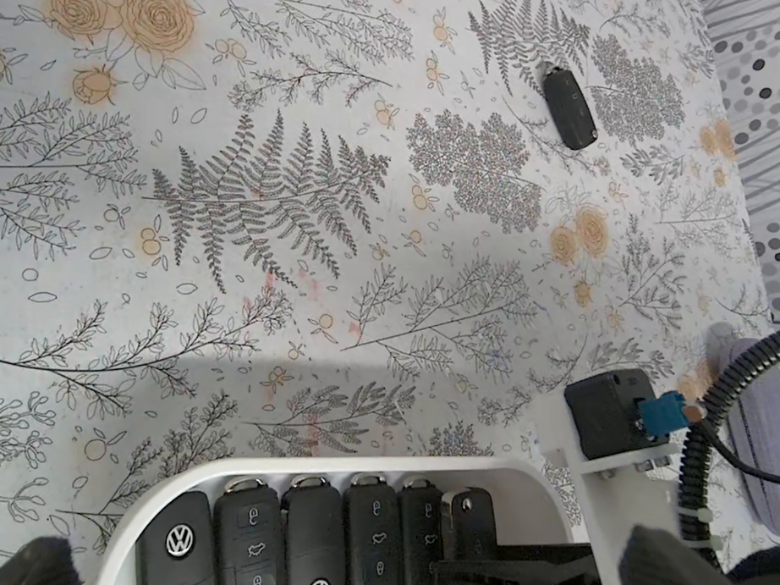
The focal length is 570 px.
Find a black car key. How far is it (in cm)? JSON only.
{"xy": [249, 503], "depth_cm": 27.6}
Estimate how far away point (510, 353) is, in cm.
40.6
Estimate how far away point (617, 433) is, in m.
0.237
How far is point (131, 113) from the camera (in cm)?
30.5
